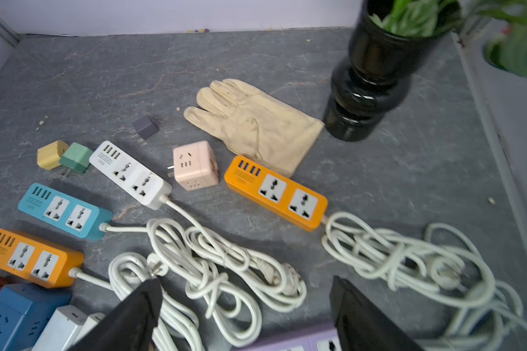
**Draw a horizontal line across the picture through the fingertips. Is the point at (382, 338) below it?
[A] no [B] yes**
[B]

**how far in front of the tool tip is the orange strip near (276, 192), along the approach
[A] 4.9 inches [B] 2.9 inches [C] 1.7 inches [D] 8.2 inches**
[D]

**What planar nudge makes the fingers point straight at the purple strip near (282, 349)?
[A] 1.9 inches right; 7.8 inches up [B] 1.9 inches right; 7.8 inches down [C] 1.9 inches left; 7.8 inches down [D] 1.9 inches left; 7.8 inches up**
[B]

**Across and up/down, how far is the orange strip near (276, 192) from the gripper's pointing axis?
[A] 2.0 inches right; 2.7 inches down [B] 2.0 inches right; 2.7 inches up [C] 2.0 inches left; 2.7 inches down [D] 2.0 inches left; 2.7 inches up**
[A]

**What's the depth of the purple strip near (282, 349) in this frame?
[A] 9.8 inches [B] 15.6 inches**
[A]

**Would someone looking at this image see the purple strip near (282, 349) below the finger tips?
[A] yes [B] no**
[A]

